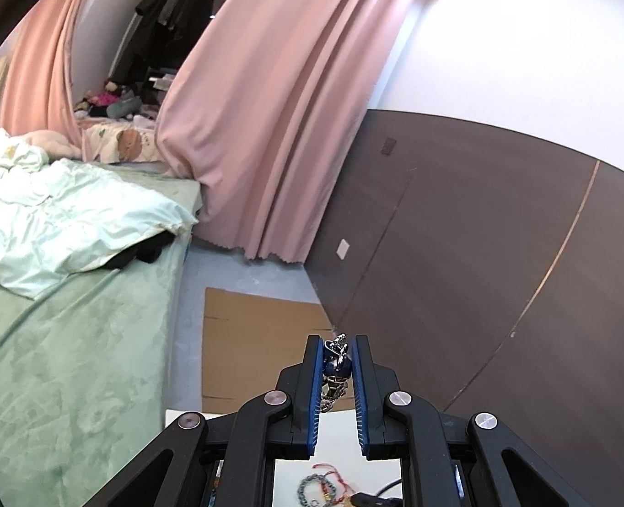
Q1. The glossy blue pendant near (336, 366) nearer to the lens than pixel (508, 320)? Return a boolean.
A1. True

Q2. Pixel (266, 67) nearer to the lens than pixel (250, 380)? Return a boolean.
A2. False

Q3. Pixel (548, 416) nearer to the lens than pixel (540, 80)? Return a boolean.
A3. True

Q4. Work out how far pixel (410, 114) is from the camera's viewpoint.
A4. 122.7 cm

